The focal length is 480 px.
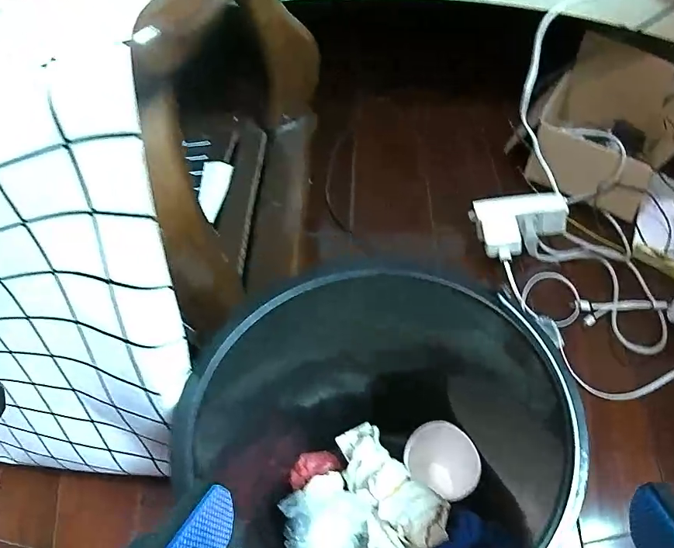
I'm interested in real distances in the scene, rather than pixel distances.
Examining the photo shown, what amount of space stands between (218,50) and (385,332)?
58.9cm

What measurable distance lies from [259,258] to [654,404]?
1.700ft

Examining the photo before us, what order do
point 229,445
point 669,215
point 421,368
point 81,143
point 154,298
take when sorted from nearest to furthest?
point 81,143 < point 154,298 < point 229,445 < point 421,368 < point 669,215

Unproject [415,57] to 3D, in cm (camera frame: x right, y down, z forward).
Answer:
(16.2, -51.8, 103.9)

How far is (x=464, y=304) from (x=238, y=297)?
167 mm

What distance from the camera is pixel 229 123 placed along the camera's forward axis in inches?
29.58

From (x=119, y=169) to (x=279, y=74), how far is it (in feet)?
1.75

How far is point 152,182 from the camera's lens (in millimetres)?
193

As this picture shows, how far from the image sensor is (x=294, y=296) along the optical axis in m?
0.32

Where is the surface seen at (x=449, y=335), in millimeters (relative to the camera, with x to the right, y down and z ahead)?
(83, 45, 343)

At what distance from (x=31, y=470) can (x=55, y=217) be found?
0.46 metres

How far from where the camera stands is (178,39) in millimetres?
174

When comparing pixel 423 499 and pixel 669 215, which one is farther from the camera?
pixel 669 215

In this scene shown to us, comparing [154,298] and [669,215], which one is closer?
[154,298]

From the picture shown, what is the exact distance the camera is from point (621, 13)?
622mm

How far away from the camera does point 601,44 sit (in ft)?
2.36

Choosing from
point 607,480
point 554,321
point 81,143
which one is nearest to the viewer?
point 81,143

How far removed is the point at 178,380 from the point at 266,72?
52.8 centimetres

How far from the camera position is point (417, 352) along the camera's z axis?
0.37 meters

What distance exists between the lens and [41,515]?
17.62 inches

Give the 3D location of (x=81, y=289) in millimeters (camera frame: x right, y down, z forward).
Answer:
(-144, 4, 239)

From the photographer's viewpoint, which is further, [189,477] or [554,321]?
[554,321]

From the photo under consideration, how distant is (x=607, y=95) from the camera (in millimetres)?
757
